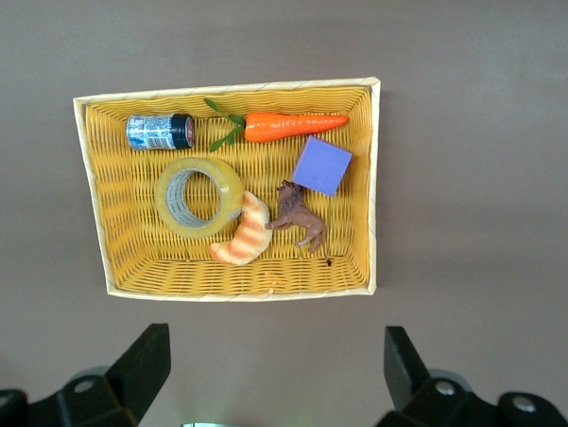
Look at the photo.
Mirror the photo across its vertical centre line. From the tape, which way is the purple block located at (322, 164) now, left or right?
left
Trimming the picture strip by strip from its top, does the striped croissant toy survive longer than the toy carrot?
yes
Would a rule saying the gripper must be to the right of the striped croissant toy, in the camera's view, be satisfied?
yes
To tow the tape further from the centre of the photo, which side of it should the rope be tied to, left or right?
left
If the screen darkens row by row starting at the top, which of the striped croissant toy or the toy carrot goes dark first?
the toy carrot
